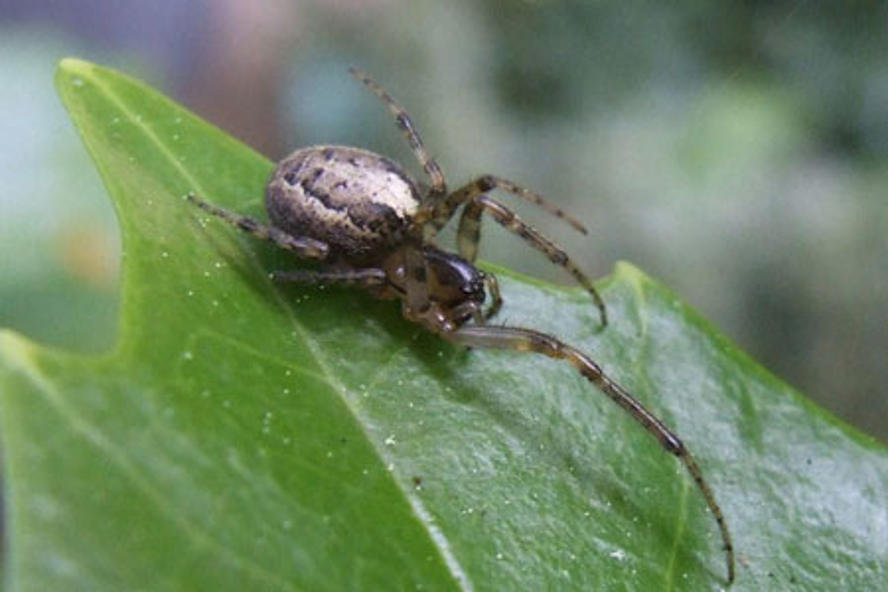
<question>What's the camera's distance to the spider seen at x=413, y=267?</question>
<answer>4.9 cm</answer>
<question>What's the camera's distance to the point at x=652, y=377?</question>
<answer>4.2 cm</answer>
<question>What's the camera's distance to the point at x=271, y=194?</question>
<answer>4.5 cm</answer>
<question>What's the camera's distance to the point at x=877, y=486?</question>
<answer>4.1 cm</answer>
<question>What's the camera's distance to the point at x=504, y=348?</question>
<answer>4.4 cm</answer>
